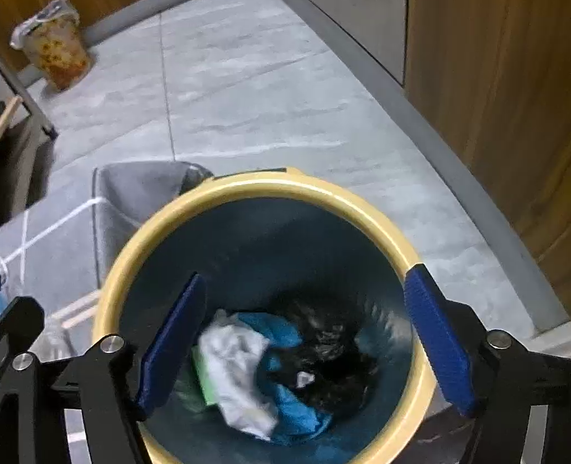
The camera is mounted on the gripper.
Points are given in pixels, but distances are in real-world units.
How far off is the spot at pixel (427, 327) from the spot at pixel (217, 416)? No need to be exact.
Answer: That's roughly 13 inches.
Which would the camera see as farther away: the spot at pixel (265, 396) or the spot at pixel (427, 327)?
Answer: Looks like the spot at pixel (265, 396).
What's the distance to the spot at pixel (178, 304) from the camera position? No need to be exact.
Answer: The spot at pixel (178, 304) sits about 4 inches away.
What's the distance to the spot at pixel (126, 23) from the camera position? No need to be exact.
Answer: Looks like 44 inches.
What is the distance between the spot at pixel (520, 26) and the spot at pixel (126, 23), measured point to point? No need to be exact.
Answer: About 57 inches.
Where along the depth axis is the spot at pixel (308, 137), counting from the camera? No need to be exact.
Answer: It's about 25 inches away.
